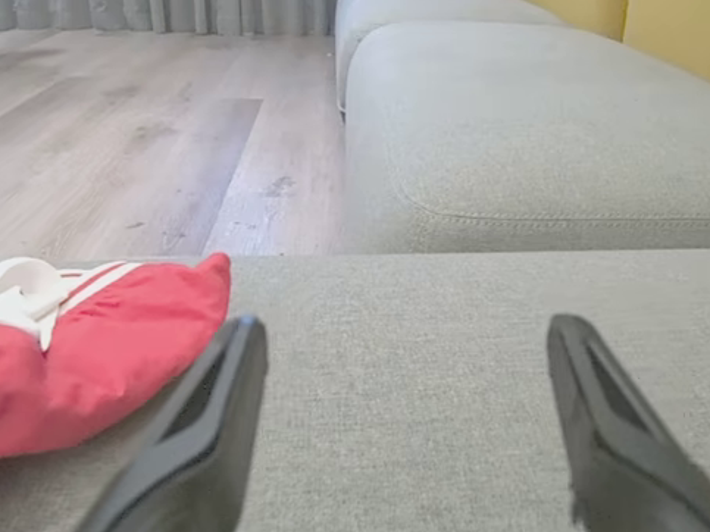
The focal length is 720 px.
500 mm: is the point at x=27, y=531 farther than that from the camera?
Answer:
no
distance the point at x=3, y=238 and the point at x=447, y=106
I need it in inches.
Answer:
37.1 in
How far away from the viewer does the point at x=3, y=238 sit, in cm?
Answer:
138.4 cm
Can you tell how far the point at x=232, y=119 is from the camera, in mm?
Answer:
2172 mm
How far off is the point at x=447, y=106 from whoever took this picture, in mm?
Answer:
852 mm
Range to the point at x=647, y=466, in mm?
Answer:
74 mm
